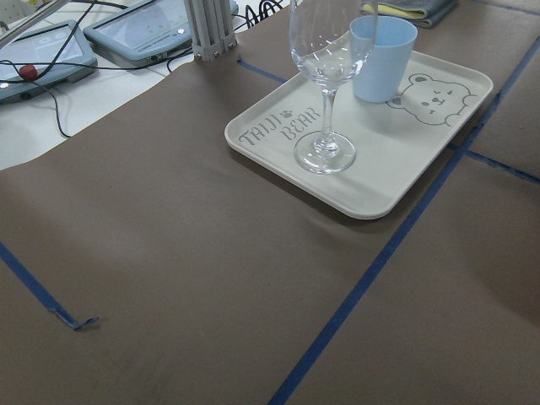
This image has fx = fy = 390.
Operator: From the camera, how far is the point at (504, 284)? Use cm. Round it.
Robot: 34cm
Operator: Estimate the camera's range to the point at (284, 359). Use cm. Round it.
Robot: 31cm
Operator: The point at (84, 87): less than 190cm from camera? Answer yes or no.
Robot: yes
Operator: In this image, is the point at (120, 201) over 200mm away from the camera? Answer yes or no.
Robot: yes
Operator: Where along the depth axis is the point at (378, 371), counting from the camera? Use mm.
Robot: 296mm
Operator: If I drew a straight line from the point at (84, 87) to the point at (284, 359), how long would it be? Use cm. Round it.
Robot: 68cm
